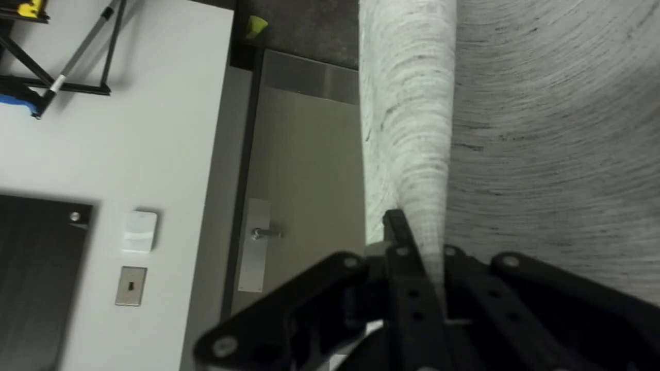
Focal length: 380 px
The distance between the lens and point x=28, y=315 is 108 cm.
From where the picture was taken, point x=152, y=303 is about 120 cm away.
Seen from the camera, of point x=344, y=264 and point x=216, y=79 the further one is point x=216, y=79.
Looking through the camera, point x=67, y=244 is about 114 cm away.
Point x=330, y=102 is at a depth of 197 cm.
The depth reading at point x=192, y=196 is 130 cm.
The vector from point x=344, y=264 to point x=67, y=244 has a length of 131 cm.
